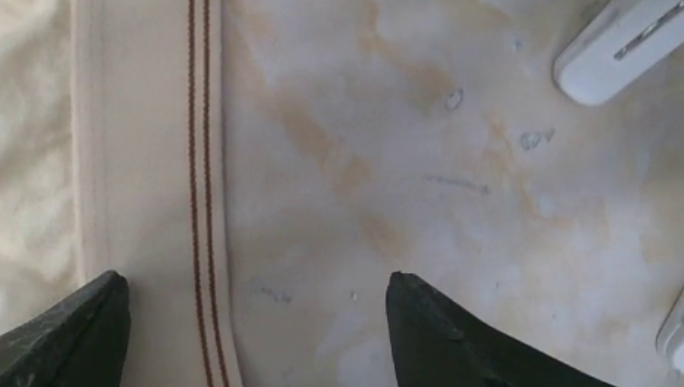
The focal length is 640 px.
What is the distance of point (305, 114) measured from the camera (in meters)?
0.16

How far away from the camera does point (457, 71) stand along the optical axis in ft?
0.56

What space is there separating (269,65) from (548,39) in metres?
0.08

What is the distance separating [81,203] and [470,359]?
9.8 cm

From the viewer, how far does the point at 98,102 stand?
0.15 meters

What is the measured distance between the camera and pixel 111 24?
0.484ft

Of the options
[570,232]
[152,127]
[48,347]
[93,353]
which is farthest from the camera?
[570,232]

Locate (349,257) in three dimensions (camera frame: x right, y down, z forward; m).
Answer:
(0.001, 0.016, 0.164)

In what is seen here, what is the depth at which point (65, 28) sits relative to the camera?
0.14m

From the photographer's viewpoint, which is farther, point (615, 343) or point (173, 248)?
point (615, 343)

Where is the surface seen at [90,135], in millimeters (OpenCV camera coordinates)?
(-60, -14, 147)

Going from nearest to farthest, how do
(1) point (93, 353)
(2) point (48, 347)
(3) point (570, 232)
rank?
(2) point (48, 347) → (1) point (93, 353) → (3) point (570, 232)

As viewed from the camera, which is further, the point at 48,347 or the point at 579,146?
the point at 579,146

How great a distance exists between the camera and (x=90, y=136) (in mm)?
147

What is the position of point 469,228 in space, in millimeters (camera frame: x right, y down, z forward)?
(33, 9, 172)

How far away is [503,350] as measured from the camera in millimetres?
99

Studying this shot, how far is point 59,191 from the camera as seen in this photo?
14.5 cm

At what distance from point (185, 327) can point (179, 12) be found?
3.01 inches

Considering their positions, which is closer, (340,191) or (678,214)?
(340,191)

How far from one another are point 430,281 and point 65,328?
9.6cm

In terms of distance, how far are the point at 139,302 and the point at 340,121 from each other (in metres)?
0.07

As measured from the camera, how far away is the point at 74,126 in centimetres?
14.6
